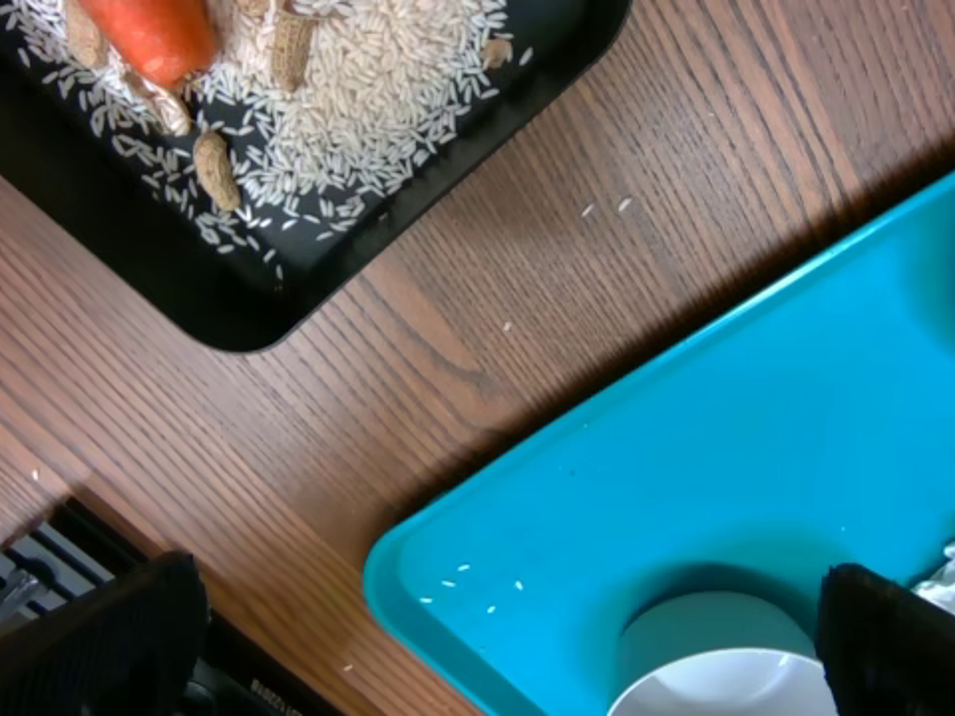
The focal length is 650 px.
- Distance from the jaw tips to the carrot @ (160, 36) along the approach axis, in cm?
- approximately 13.9 centimetres
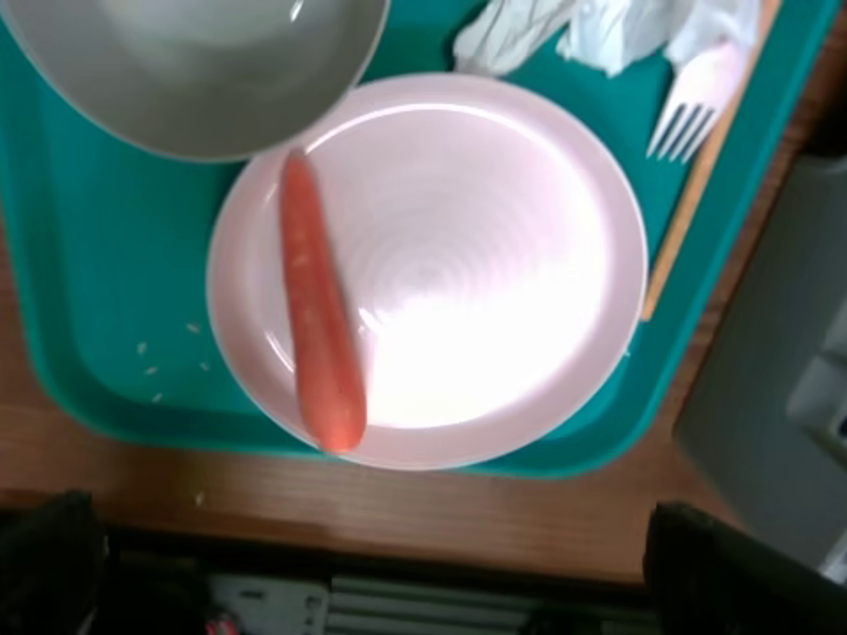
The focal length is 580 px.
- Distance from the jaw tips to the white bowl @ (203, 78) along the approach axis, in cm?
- approximately 16.3 centimetres
